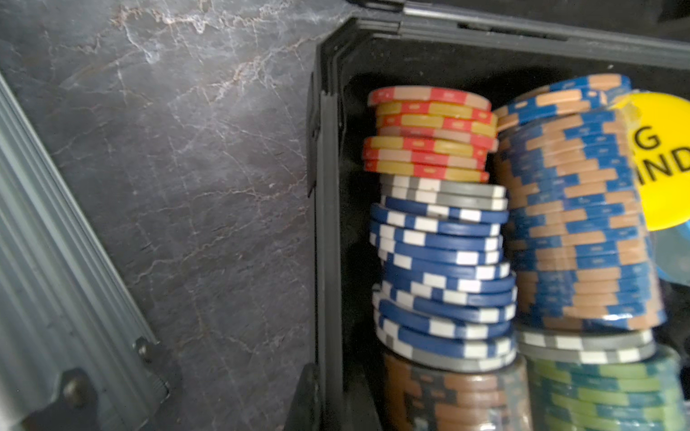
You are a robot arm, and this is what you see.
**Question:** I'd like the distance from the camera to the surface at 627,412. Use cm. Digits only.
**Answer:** 8.7

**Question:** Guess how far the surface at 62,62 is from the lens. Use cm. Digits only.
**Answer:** 11.9

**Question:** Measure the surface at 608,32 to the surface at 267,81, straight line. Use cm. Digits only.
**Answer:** 13.0

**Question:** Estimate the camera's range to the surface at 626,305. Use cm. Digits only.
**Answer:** 9.2

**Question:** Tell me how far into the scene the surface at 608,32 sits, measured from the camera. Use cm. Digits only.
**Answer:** 10.9

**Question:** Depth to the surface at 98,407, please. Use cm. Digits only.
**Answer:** 6.6

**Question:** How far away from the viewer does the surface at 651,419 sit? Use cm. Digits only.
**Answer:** 8.7

